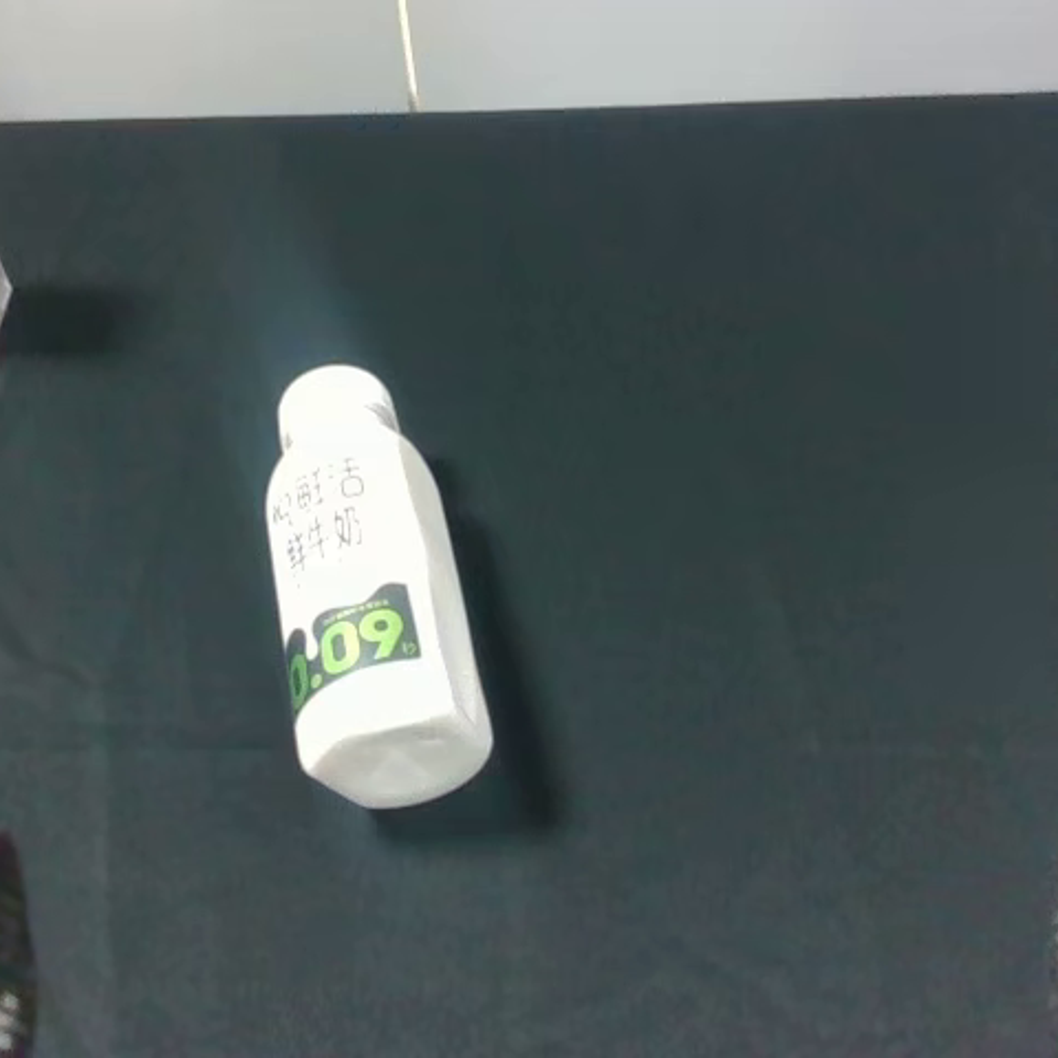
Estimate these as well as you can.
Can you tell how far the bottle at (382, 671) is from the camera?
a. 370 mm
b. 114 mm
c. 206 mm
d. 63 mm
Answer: a
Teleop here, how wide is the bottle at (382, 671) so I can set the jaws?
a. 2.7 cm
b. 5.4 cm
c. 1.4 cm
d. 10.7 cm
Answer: b
